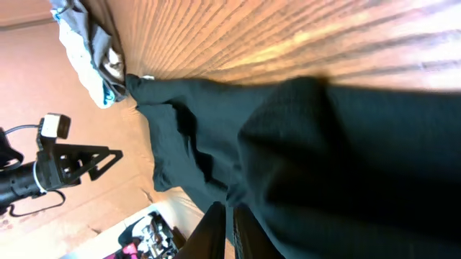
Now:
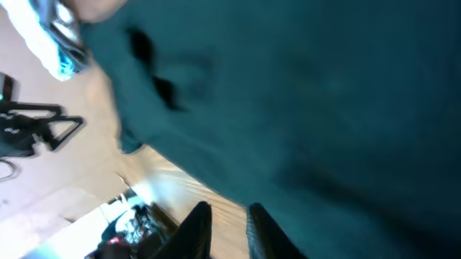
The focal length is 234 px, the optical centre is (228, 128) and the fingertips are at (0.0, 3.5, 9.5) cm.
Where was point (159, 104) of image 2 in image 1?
[199, 173]
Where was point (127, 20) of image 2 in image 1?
[174, 96]
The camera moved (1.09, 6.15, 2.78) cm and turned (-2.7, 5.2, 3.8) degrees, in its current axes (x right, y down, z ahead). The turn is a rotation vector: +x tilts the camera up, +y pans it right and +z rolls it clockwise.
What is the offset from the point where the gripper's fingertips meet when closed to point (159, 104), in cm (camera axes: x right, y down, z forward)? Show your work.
Match in image 1: (199, 173)
Lens distortion: small
Corrected for the turn = (199, 173) rotated by (2.7, -5.2, -3.8) degrees = (180, 165)
Disparity in y = 165 - 104 = 61 px
Pixels from centre = 165 - 128 = 37 px
Depth = (focal length * move down - pixels from centre * move ahead) / disparity = (234 * 6.15 - 37 * 2.78) / 61 = (1439.1 - 102.86) / 61 = 1336.24 / 61 = 21.9 cm
Right of the camera = (x - centre x) * depth / focal length = (159 - 228) * 21.9 / 234 = -6.5 cm
Down from the camera = (y - centre y) * depth / focal length = (104 - 128) * 21.9 / 234 = -2.2 cm
From the fingertips = (right, down, depth) - fingertips = (-6.5, -2.2, 21.9) - (0.0, 3.5, 9.5) = (-6.5, -5.7, 12.4) cm
Is that point where the fingertips would close? no
